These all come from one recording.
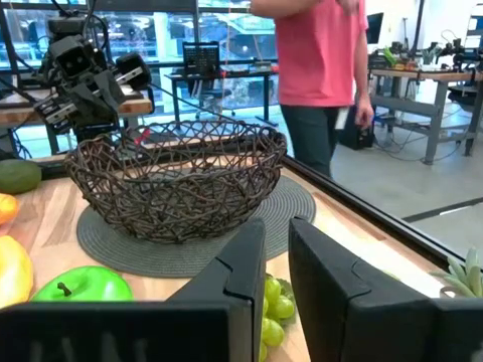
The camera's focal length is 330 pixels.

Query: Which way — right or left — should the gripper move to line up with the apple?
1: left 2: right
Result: 1: left
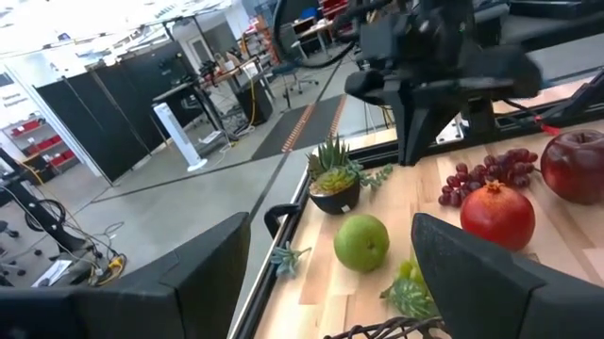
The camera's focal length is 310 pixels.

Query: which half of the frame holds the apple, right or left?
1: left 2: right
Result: 2: right
